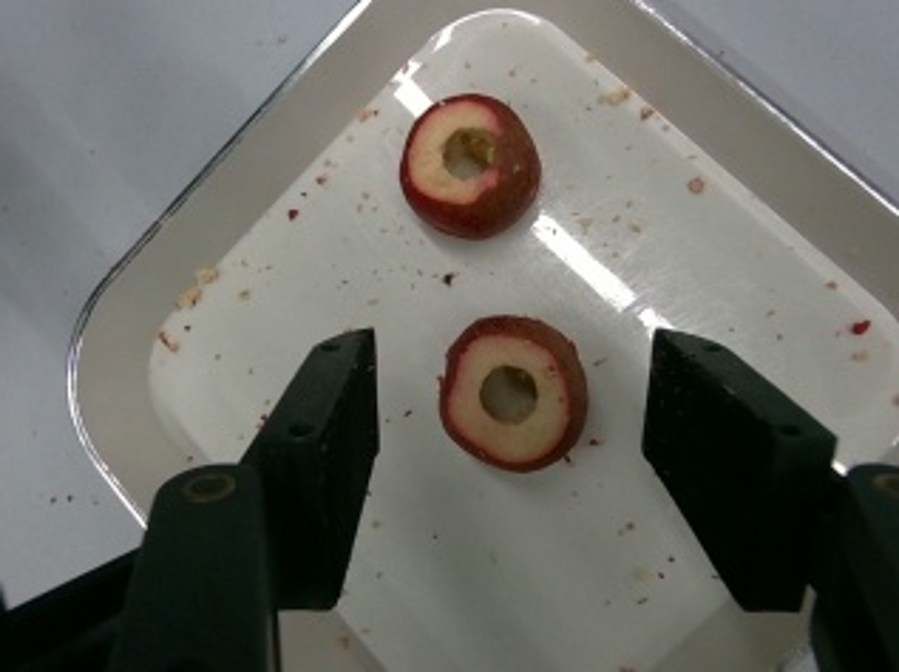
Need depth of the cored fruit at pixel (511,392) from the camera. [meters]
0.118 m
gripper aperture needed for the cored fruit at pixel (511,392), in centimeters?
2.7 cm
